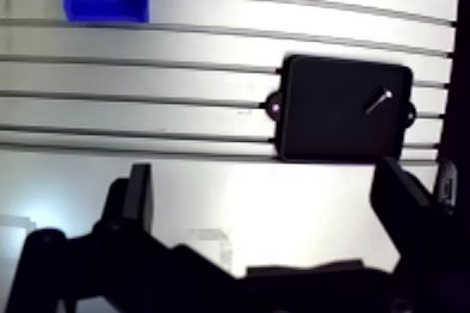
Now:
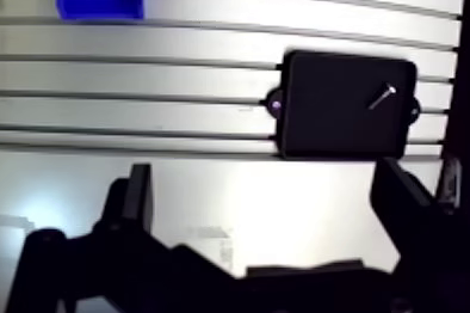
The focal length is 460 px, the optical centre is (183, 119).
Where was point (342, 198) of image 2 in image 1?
[342, 200]
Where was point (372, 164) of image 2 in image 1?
[372, 166]
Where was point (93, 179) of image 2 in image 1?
[94, 180]
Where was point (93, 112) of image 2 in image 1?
[96, 114]
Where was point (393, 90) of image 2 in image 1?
[389, 94]
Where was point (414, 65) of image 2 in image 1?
[410, 70]
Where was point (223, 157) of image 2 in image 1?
[223, 159]
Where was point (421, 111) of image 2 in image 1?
[417, 116]
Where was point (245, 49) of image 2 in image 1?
[245, 53]
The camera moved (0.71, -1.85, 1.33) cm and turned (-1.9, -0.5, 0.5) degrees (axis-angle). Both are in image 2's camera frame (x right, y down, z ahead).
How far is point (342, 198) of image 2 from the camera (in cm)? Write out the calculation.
In image 1: (342, 200)
Lens distortion: too large to triangulate
Depth by eye: about 65.6 cm
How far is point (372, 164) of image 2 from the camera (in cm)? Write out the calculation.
In image 1: (372, 166)
Lens distortion: too large to triangulate
Depth by eye: about 64.3 cm
